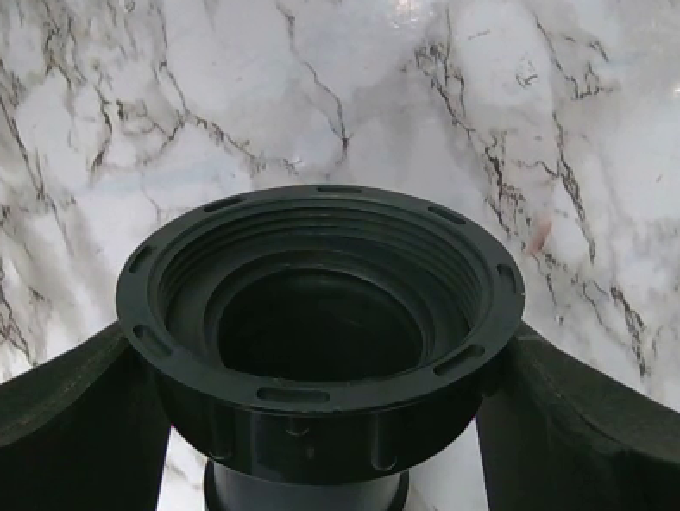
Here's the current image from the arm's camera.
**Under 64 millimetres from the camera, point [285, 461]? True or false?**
False

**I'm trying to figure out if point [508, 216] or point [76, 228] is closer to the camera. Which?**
Point [508, 216]

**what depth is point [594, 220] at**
207 millimetres

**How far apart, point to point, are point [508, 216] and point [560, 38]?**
56 millimetres

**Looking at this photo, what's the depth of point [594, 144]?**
203 millimetres

